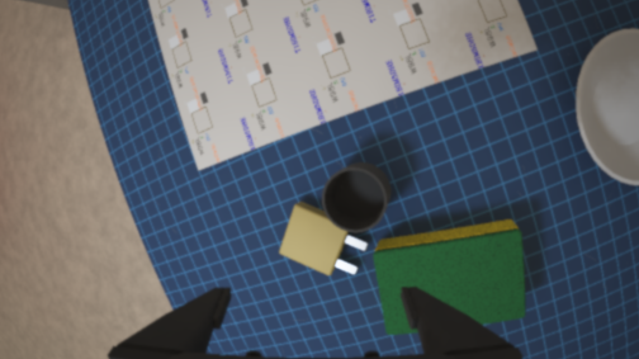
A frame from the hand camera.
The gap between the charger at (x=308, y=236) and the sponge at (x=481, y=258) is 0.7 centimetres.
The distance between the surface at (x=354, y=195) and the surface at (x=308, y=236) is 4.8 centimetres.
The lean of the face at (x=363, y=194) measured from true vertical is 90°.
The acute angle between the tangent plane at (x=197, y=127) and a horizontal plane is 0°.
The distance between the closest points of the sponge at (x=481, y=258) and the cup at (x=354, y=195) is 1.8 centimetres.
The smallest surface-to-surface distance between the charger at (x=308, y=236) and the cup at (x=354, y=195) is 0.4 centimetres.
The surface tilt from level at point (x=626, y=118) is 0°.
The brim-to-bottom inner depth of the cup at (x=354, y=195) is 2.8 centimetres.
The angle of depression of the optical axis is 72°.
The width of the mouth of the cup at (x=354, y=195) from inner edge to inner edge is 4.2 centimetres.
